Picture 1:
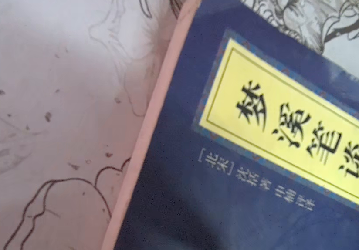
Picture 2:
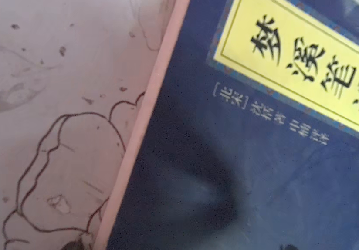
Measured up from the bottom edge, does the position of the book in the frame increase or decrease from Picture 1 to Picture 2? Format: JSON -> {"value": "increase"}
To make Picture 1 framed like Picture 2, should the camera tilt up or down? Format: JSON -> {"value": "down"}
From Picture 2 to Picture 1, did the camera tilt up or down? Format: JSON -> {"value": "up"}
